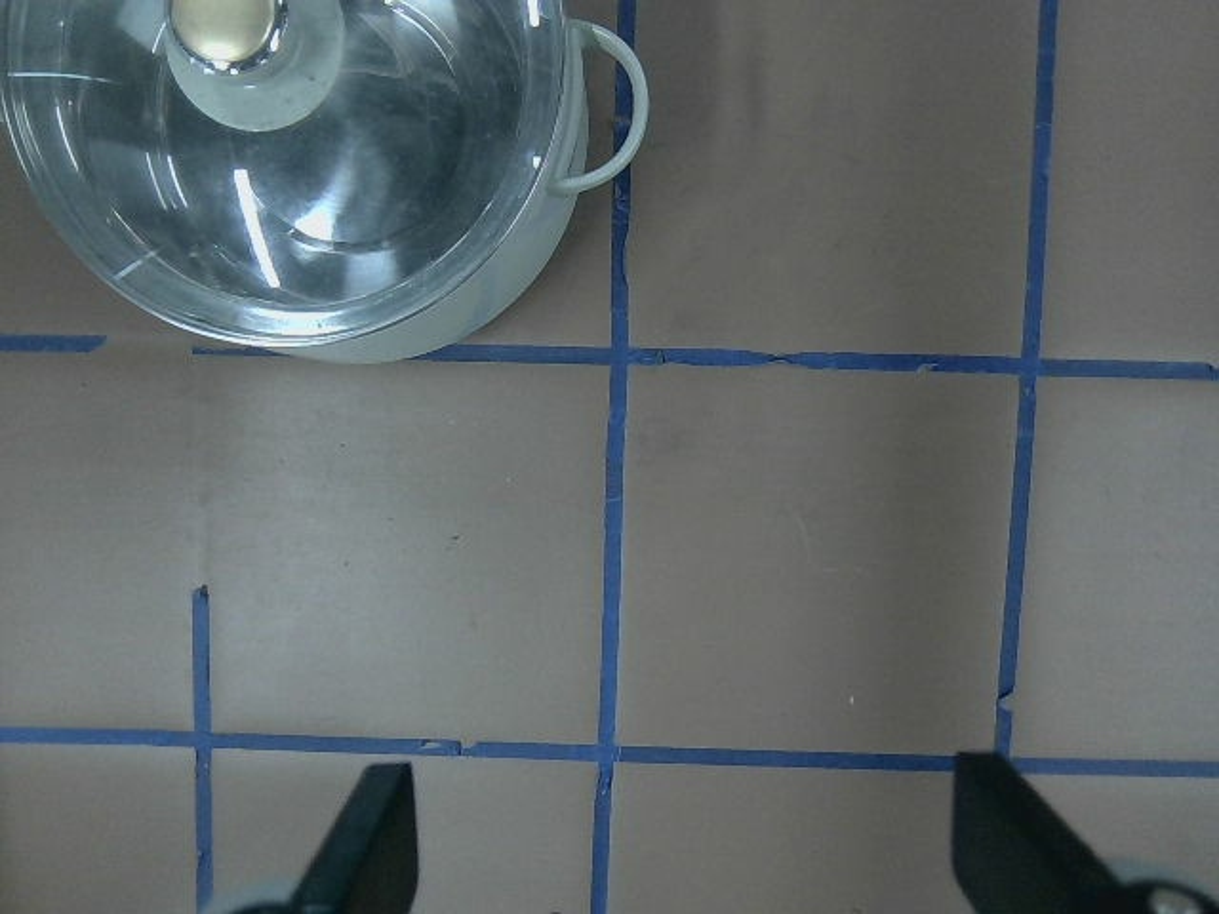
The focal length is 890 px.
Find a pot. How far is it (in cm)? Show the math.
Position in the image: (440, 307)
Endpoints: (29, 181), (606, 181)
Span in pixels = 606 - 29 = 577 px
Actual span ≈ 24.6 cm
Depth = focal length · actual span / span in pixels = 890 · 24.6 / 577 = 37.9 cm
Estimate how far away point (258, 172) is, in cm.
41.5
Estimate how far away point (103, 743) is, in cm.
54.0
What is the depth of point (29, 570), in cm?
53.2
